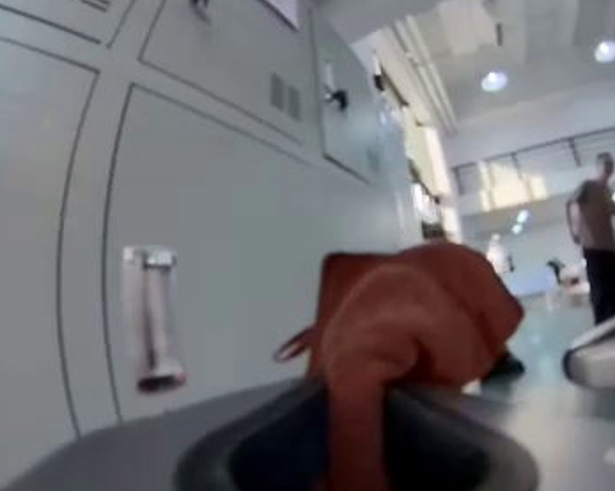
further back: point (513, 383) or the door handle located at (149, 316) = Point (513, 383).
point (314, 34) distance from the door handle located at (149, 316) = 0.60m.
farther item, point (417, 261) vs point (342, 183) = Point (342, 183).
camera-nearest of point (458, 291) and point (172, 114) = Point (458, 291).
